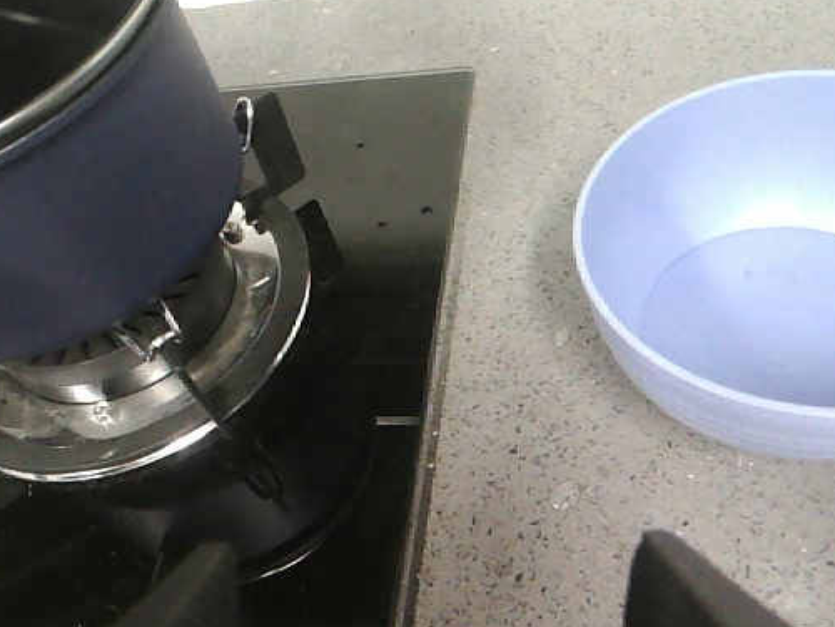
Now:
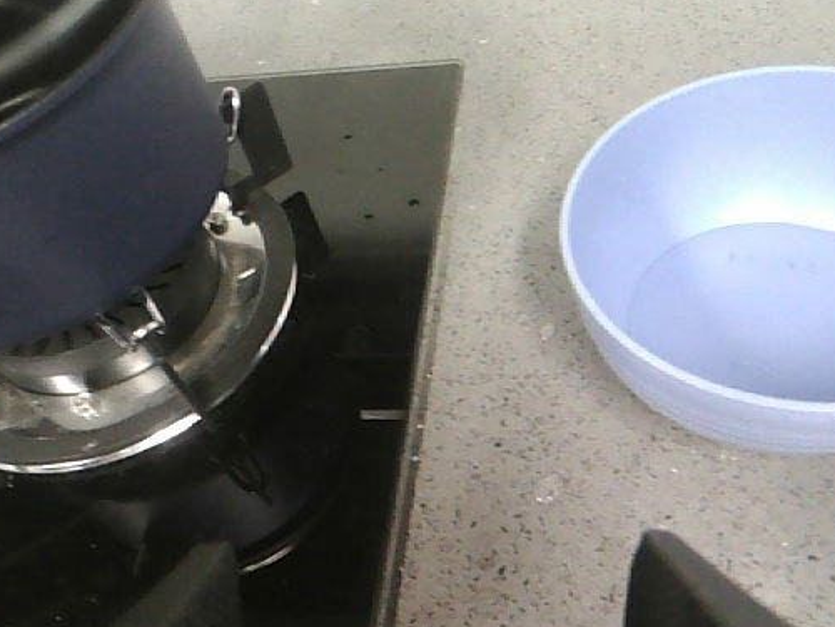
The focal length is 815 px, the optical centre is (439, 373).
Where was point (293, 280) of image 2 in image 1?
[307, 288]
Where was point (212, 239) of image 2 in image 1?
[227, 249]
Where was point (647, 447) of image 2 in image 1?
[663, 453]
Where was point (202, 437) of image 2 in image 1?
[219, 445]
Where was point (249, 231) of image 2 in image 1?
[263, 240]
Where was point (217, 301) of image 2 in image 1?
[233, 310]
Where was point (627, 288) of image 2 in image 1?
[641, 293]
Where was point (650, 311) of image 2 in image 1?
[664, 317]
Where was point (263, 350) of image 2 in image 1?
[278, 358]
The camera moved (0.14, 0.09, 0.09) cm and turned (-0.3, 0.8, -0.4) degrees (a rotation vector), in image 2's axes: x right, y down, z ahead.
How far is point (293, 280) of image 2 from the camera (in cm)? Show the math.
Same point in image 1: (307, 288)
Lens distortion: small
Without the rotation = (307, 288) rotated by (0.3, -0.8, 0.4) degrees = (296, 283)
Parallax in x = 296 − 293 = 3 px, too small to triangulate
Depth by eye ≈ 36.8 cm
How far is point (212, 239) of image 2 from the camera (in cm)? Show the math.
Same point in image 1: (227, 249)
Lens distortion: small
Without the rotation = (227, 249) rotated by (0.3, -0.8, 0.4) degrees = (216, 243)
Parallax in x = 216 − 212 = 4 px, too small to triangulate
Depth by eye ≈ 38.4 cm
